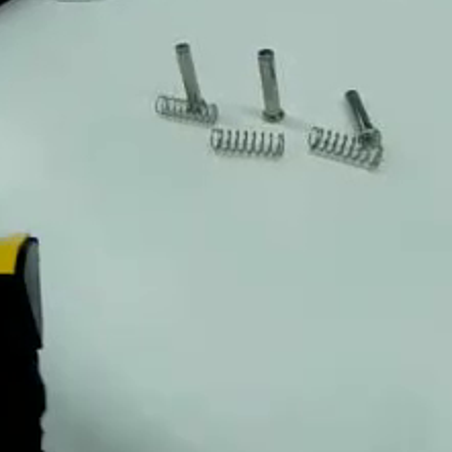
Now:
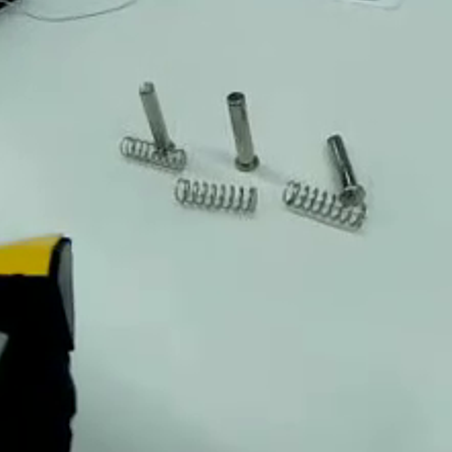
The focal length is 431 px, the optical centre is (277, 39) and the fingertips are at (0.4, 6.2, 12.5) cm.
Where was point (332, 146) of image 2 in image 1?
[349, 99]
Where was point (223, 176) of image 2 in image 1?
[253, 126]
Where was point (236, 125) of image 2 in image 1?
[265, 80]
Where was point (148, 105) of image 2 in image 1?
[182, 64]
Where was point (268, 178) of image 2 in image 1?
[294, 127]
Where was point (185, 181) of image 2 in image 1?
[218, 130]
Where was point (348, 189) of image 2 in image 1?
[366, 132]
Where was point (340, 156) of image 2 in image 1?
[357, 108]
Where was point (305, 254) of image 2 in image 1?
[329, 194]
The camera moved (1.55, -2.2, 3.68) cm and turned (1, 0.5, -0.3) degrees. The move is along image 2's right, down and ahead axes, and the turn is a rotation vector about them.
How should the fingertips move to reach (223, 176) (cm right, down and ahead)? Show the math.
Match in image 1: (253, 126)
Lens distortion: too large to triangulate
Estimated depth ≈ 28.3 cm
Right of the camera ≈ -3.7 cm
Down from the camera ≈ 9.4 cm
From the fingertips = (right, down, depth) - fingertips = (-3.7, 9.4, 28.3) - (0.4, 6.2, 12.5) = (-4.1, 3.2, 15.8) cm
Would the fingertips close on that exact spot? no
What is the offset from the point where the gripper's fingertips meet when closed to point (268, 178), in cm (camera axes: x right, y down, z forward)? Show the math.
Match in image 1: (294, 127)
Lens distortion: too large to triangulate
Estimated depth ≈ 28.0 cm
Right of the camera ≈ -0.6 cm
Down from the camera ≈ 9.4 cm
From the fingertips = (right, down, depth) - fingertips = (-0.6, 9.4, 28.0) - (0.4, 6.2, 12.5) = (-1.0, 3.2, 15.5) cm
Would the fingertips close on that exact spot? no
